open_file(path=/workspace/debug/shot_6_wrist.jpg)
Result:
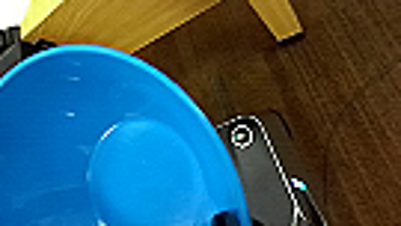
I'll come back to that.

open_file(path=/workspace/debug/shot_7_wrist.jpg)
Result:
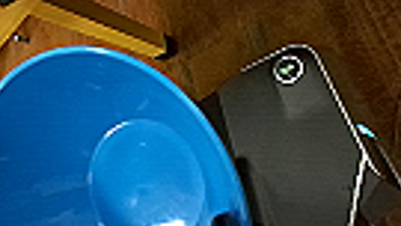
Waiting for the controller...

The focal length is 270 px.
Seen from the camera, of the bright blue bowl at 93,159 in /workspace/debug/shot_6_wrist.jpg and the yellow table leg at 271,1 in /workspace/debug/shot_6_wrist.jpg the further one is the yellow table leg.
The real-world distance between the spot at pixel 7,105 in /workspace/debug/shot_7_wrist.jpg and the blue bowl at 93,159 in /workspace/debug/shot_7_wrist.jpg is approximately 65 mm.
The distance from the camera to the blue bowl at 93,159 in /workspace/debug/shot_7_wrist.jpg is 193 mm.
